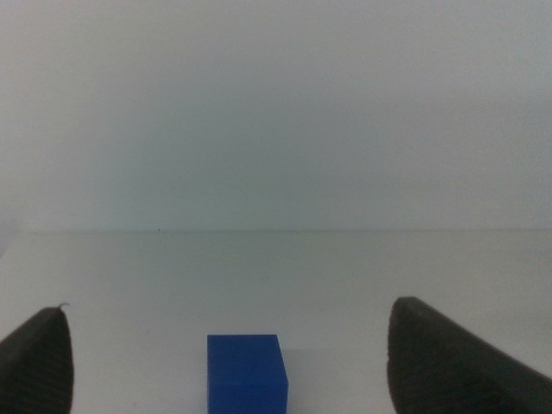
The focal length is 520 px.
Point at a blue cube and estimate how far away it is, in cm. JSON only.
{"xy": [247, 375], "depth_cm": 33.1}
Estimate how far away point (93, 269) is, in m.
0.561
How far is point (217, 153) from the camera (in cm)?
61.2
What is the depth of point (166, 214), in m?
0.642
